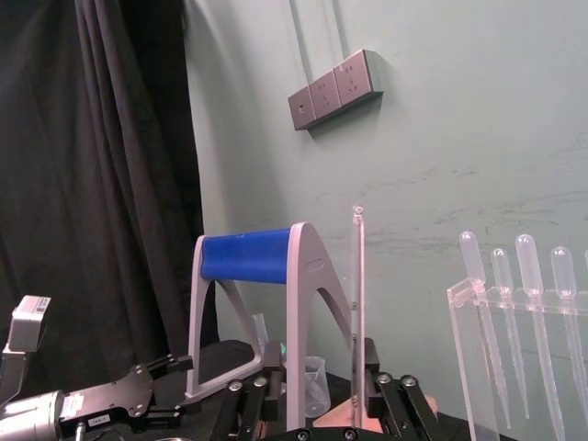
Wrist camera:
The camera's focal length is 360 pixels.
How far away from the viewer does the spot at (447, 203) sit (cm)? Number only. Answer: 67.7
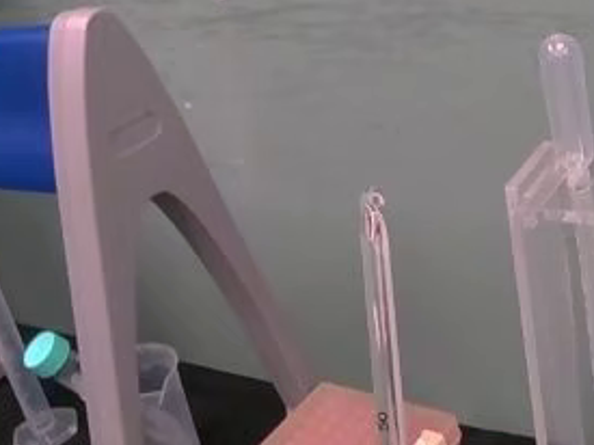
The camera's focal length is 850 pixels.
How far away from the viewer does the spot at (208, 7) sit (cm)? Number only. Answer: 79.1
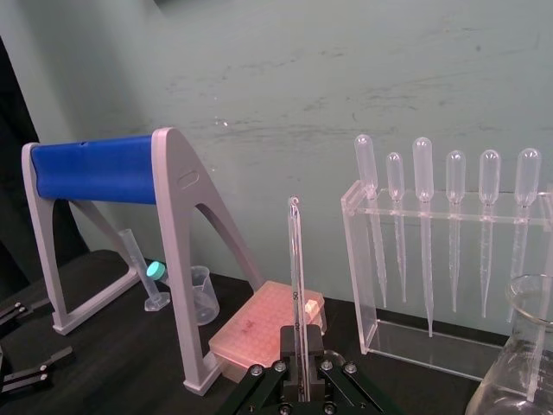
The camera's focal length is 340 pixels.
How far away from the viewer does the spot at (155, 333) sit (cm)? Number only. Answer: 48.1
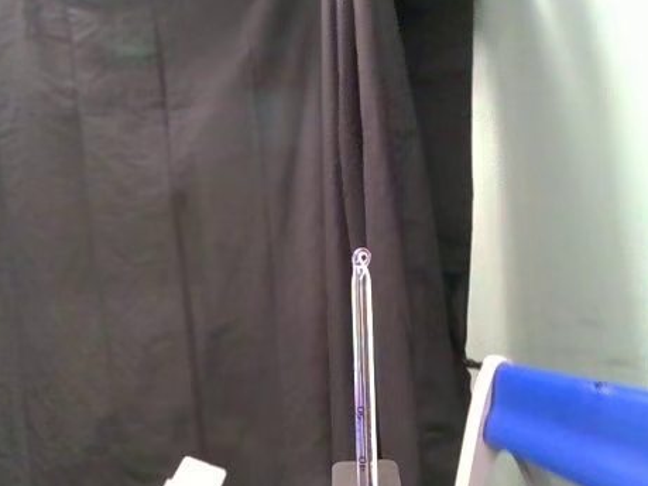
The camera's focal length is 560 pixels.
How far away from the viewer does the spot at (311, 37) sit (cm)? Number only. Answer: 124.1
